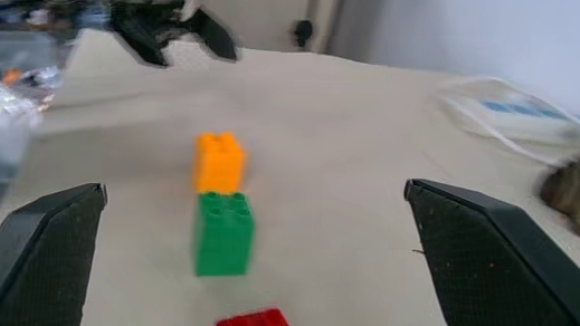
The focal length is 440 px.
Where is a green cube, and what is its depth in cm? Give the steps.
Position in the image: (224, 233)
Edges: (221, 275), (225, 194)
Apparent size = √((225 − 221)² + (275 − 194)²) = 81 px
Actual size ≈ 4.8 cm
Depth = focal length × actual size / apparent size = 440 × 4.8 / 81 = 26.1 cm
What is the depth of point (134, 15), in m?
0.383
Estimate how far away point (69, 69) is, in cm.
53.2
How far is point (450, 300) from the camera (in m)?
0.084
